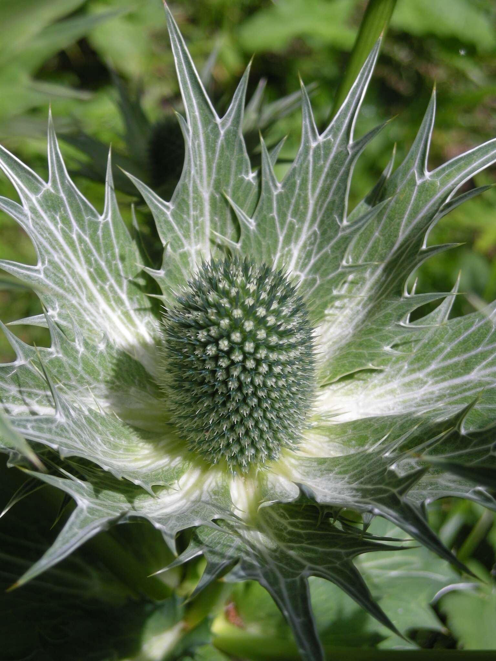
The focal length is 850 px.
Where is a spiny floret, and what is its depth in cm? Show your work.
Location: (238, 362)
Opposite edges: (236, 257), (242, 471)
Apparent size = sqrt((242 - 236)^2 + (471 - 257)^2) = 214 px
Real size: about 3.4 cm
Depth = focal length * real size / apparent size = 850 * 3.4 / 214 = 13.5 cm
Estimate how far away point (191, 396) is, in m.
0.135
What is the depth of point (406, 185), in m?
0.135
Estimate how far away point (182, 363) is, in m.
0.137
